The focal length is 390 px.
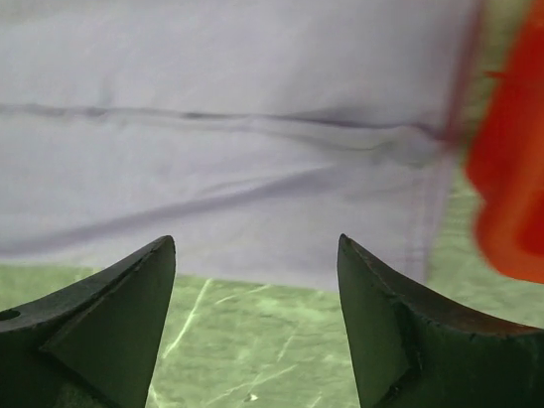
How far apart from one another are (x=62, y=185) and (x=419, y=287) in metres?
0.239

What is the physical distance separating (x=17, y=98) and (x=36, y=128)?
0.065 feet

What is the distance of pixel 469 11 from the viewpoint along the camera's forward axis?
19.1cm

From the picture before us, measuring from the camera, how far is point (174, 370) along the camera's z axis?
1.062ft

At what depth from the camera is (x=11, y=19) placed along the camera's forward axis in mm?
211

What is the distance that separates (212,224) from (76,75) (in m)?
0.120

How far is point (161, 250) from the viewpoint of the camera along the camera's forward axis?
0.425ft

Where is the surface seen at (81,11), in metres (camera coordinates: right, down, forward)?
(-0.103, -0.104, 0.206)

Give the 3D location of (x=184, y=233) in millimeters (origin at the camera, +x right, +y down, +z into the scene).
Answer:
(-59, 20, 263)

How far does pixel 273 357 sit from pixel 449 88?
227mm

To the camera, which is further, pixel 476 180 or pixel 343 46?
pixel 343 46

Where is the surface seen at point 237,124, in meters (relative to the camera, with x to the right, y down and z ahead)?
(-0.020, -0.046, 0.227)

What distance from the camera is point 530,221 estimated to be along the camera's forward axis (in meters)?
0.178

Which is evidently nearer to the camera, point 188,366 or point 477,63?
point 477,63

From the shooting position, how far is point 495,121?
0.185 metres

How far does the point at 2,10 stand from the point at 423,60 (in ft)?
0.755

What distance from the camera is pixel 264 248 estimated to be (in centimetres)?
26.3

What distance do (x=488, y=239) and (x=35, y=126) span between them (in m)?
0.256

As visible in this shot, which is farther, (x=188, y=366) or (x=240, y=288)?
(x=188, y=366)

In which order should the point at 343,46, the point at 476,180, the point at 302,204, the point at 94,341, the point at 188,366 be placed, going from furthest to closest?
the point at 188,366, the point at 302,204, the point at 343,46, the point at 476,180, the point at 94,341

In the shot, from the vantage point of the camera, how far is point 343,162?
0.231 m

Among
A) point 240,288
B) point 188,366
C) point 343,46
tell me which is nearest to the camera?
point 343,46

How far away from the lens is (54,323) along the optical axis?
69 millimetres
